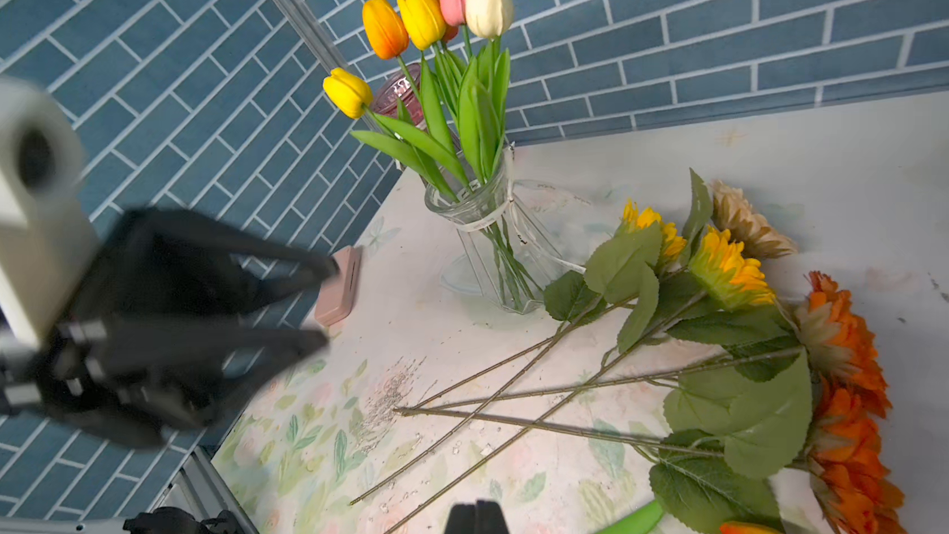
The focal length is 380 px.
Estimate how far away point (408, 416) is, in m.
0.500
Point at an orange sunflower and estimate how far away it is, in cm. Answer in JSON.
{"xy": [836, 336], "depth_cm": 26.3}
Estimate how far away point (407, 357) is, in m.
0.559
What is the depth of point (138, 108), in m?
0.584
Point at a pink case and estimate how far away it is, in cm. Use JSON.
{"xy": [334, 312], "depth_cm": 68.0}
